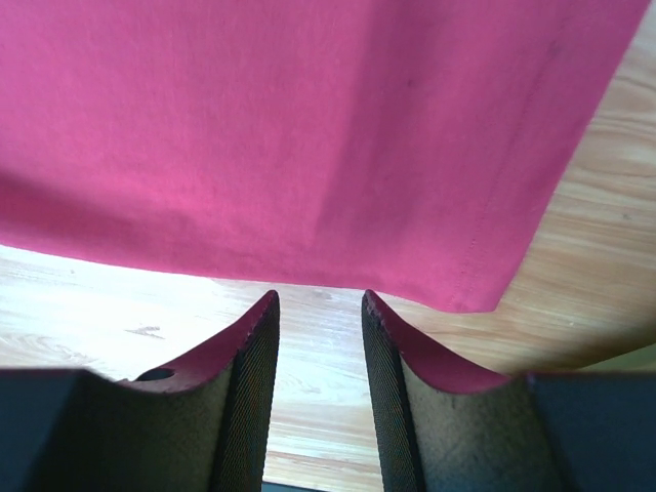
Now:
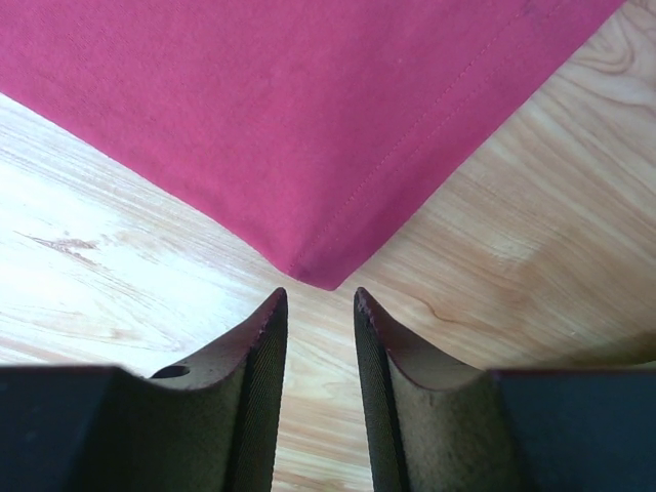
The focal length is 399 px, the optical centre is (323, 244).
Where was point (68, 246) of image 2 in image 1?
[145, 331]
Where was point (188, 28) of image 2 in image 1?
[145, 200]
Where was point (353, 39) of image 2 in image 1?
[240, 174]
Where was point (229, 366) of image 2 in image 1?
on the gripper
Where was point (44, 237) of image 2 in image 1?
[131, 328]
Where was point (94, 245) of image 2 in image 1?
[159, 327]
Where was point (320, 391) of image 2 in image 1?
[361, 399]
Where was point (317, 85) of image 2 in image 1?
[234, 206]
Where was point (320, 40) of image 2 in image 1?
[221, 181]
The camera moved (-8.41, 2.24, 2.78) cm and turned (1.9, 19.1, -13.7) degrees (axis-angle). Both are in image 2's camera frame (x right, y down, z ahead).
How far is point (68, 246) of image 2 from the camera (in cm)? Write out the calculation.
Same point in image 1: (145, 331)
Lens distortion: small
Without the rotation = (145, 331) rotated by (-1.9, -19.1, 13.7) degrees = (-76, 294)
Disparity in x = -76 − 68 = -144 px
Pixels from centre = -76 − 323 = -399 px
Depth = (focal length × move right − pixels from centre × move ahead) / disparity = (399 × (-8.41) − (-399) × 2.78) / (-144) = (-3355.59 − (-1109.22)) / (-144) = -2246.37 / (-144) = 15.6 cm
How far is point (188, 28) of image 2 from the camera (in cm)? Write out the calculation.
Same point in image 1: (145, 200)
Lens distortion: small
Without the rotation = (145, 200) rotated by (-1.9, -19.1, 13.7) degrees = (-28, 135)
Disparity in x = -28 − 188 = -216 px
Pixels from centre = -28 − 323 = -351 px
Depth = (focal length × move right − pixels from centre × move ahead) / disparity = (399 × (-8.41) − (-351) × 2.78) / (-216) = (-3355.59 − (-975.78)) / (-216) = -2379.81 / (-216) = 11.0 cm
